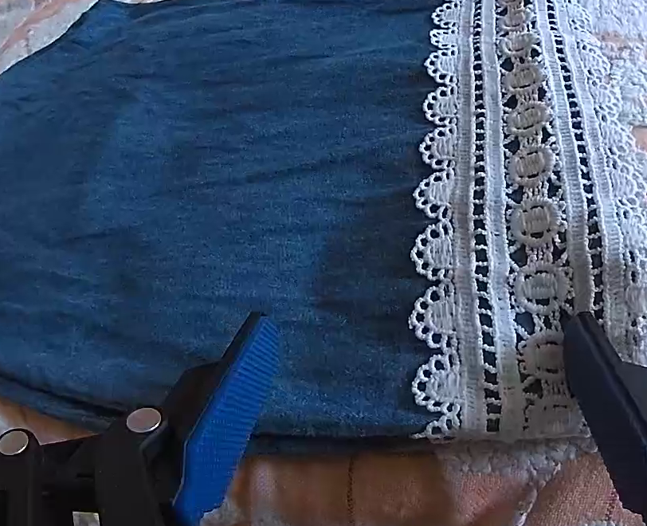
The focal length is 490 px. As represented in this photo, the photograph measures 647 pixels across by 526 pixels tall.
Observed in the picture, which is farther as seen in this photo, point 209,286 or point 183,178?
point 183,178

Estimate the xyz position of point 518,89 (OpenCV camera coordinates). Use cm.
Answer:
(6.4, -5.8, 14.7)

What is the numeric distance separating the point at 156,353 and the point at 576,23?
7.87 inches

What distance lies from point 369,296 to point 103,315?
97mm

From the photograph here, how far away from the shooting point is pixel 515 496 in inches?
4.32

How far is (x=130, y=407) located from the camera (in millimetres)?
146

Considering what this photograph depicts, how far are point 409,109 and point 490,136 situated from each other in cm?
3.3

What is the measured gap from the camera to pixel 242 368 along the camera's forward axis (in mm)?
103

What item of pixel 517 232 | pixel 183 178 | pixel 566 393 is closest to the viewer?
pixel 566 393

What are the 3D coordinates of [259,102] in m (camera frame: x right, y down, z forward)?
(-0.027, -0.063, 0.187)

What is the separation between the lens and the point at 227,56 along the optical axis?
203 millimetres

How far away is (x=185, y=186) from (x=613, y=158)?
0.497 feet

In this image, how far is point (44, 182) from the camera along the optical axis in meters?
0.198

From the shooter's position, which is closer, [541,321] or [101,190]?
[541,321]

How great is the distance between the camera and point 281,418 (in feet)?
0.424

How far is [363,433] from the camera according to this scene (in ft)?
0.395

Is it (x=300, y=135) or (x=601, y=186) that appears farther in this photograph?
(x=300, y=135)

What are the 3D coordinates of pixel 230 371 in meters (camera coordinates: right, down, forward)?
(-0.019, 0.022, 0.098)

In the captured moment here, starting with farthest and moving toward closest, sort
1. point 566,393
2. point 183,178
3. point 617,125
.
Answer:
point 183,178, point 617,125, point 566,393

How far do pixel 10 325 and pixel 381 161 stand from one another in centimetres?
16.4

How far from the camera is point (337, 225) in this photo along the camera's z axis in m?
0.153

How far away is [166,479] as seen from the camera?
73mm

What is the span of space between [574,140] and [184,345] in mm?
135
